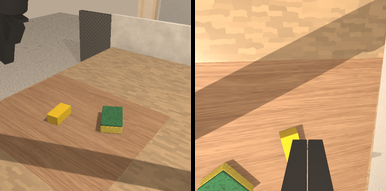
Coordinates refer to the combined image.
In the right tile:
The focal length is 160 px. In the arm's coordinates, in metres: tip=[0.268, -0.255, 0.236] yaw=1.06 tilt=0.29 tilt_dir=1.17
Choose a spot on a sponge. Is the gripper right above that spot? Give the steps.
Sponge: at (225, 180)
Where the gripper would land: (273, 78)
Offset right in the picture ≈ -0.108 m
Offset up in the picture ≈ -0.191 m
Picture right, in the arm's axes = (cos(yaw), sin(yaw)) = (cos(1.06), sin(1.06)) = (0.489, 0.872)
Picture up, in the arm's axes = (-sin(yaw), cos(yaw)) = (-0.872, 0.489)
Move = offset right · picture right + offset up · picture up = -0.108 · (0.489, 0.872) + (-0.191) · (-0.872, 0.489) = (0.114, -0.188) m
Target = tip + move = (0.268, -0.255) + (0.114, -0.188) = (0.382, -0.443) m
Distance to move = √(0.114² + (-0.188)²) = 0.220 m
Lined up (within 0.02 m)? 0.220 ≥ 0.02, so no
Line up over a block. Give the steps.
Block: at (287, 139)
Where the gripper would land: (273, 78)
Offset right in the picture ≈ 0.019 m
Offset up in the picture ≈ -0.124 m
Picture right, in the arm's axes = (cos(yaw), sin(yaw)) = (cos(1.06), sin(1.06)) = (0.489, 0.872)
Picture up, in the arm's axes = (-sin(yaw), cos(yaw)) = (-0.872, 0.489)
Move = offset right · picture right + offset up · picture up = 0.019 · (0.489, 0.872) + (-0.124) · (-0.872, 0.489) = (0.117, -0.044) m
Target = tip + move = (0.268, -0.255) + (0.117, -0.044) = (0.385, -0.299) m
Distance to move = √(0.117² + (-0.044)²) = 0.125 m
Already lined up (within 0.02 m)? 0.125 ≥ 0.02, so no
